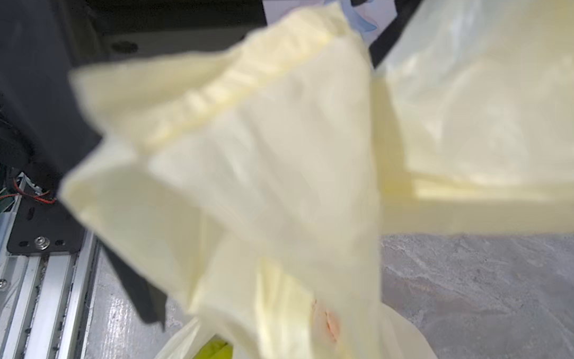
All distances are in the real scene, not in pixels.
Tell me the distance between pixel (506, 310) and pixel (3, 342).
roughly 22.3 inches
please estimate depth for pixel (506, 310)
roughly 16.5 inches
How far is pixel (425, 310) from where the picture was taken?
roughly 16.4 inches
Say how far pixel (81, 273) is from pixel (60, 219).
roughly 2.6 inches
